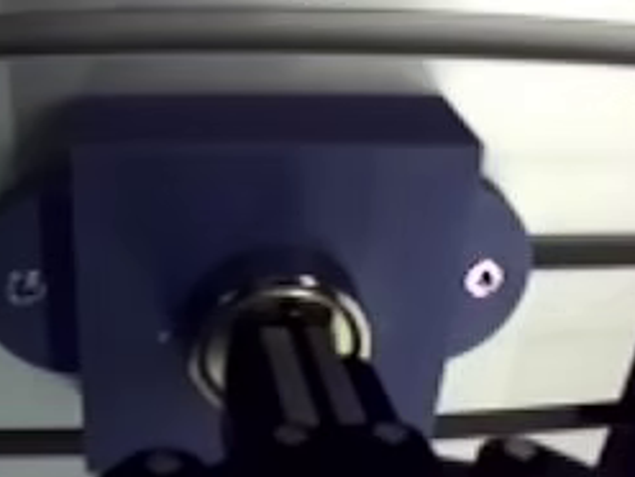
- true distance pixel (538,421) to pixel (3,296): 0.143 m
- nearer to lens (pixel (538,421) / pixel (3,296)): pixel (3,296)
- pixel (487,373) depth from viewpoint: 0.238 m
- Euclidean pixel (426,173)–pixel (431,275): 0.021 m
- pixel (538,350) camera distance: 0.238 m
